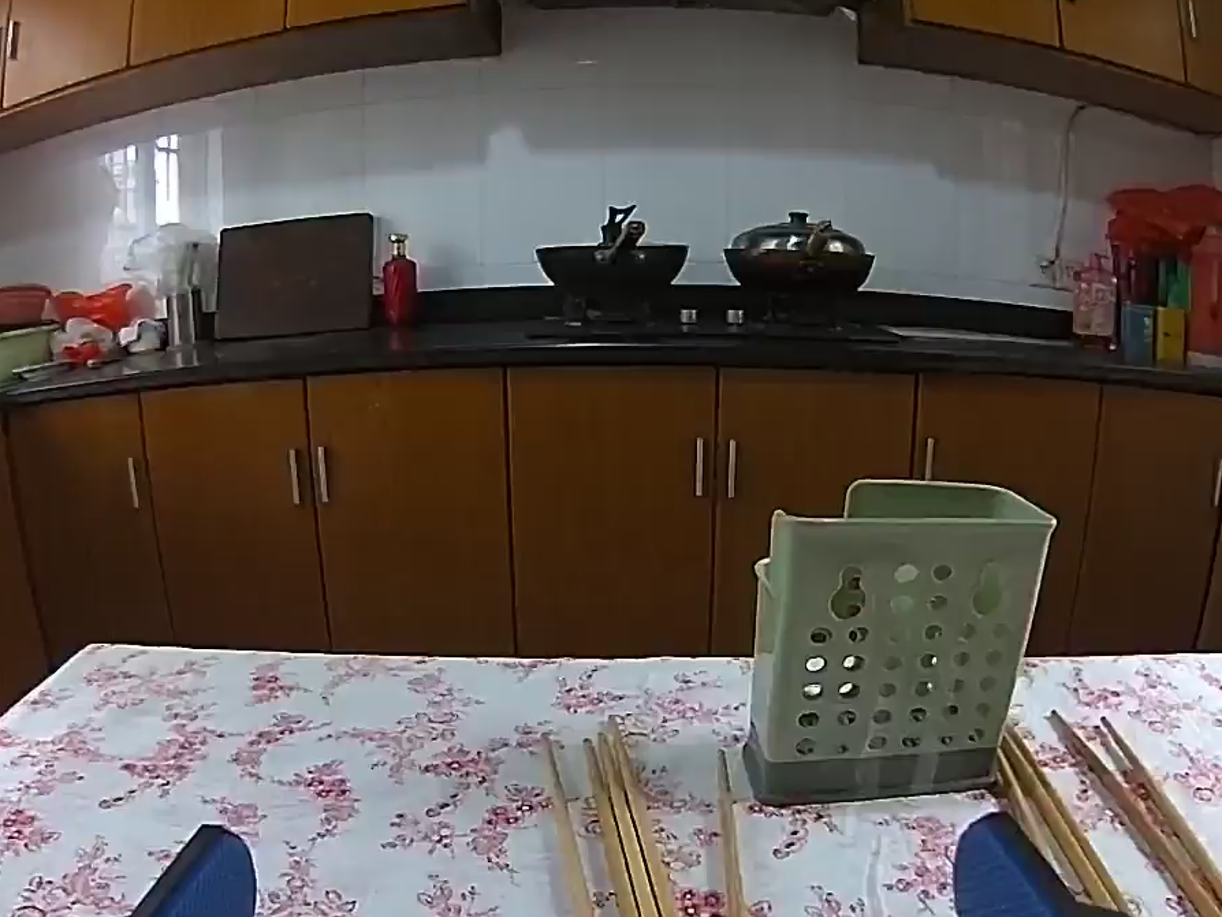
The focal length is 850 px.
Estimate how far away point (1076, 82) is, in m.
1.505
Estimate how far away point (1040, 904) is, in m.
0.085
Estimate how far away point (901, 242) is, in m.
1.811
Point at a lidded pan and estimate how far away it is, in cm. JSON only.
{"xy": [797, 256], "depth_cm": 149.9}
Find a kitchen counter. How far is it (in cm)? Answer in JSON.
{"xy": [610, 342], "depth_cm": 140.5}
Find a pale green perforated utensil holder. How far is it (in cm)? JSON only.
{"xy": [893, 649], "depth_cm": 34.8}
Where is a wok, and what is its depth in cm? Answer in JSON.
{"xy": [613, 260], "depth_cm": 146.5}
